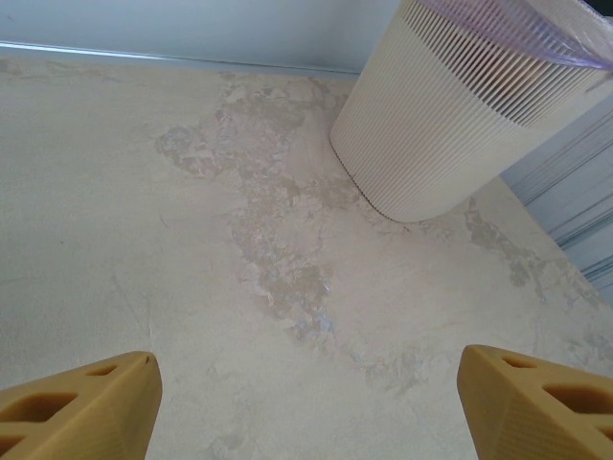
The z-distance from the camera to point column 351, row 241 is 46.8 centimeters.
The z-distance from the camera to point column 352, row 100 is 50.2 centimeters.
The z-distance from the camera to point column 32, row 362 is 26.0 centimeters.
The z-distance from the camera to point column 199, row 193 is 40.9 centimeters.
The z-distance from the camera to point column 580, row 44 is 31.2 centimeters.
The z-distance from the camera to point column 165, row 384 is 28.8 centimeters.
